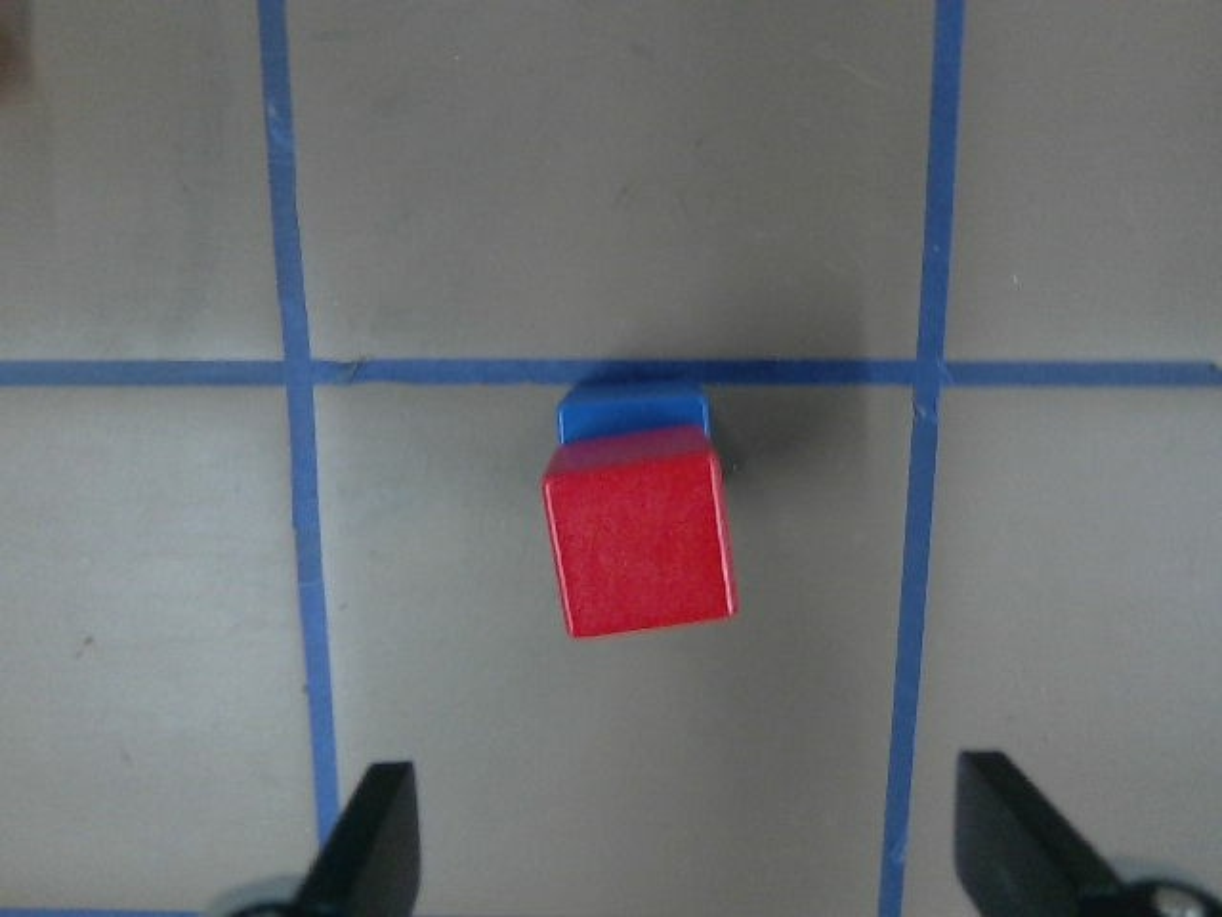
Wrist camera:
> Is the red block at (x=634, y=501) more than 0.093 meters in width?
No.
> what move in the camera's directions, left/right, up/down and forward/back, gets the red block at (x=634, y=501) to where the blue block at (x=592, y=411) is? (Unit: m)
left: 0.013, then up: 0.027, then forward: 0.040
